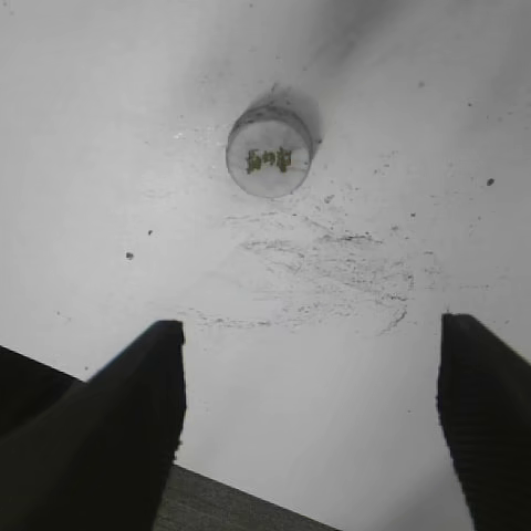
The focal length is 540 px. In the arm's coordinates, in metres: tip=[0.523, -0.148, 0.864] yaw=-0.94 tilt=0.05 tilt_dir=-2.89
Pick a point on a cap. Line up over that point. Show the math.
Cap: pixel (269, 154)
Spot straight below the gripper: (315, 200)
Error right in the picture ~ -0.016 m
Error up in the picture ~ 0.022 m
Picture right, in the arm's axes = (cos(yaw), sin(yaw)) = (cos(-0.94), sin(-0.94)) = (0.590, -0.808)
Picture up, in the arm's axes = (-sin(yaw), cos(yaw)) = (0.808, 0.590)
Move = error right * picture right + error up * picture up = -0.016 * (0.590, -0.808) + 0.022 * (0.808, 0.590) = (0.008, 0.026) m
Goal = tip + move = (0.523, -0.148) + (0.008, 0.026) = (0.531, -0.122) m
Distance to move = sqrt(0.008**2 + 0.026**2) = 0.027 m
Lined up already (within 0.02 m)? 0.027 >= 0.02, so no
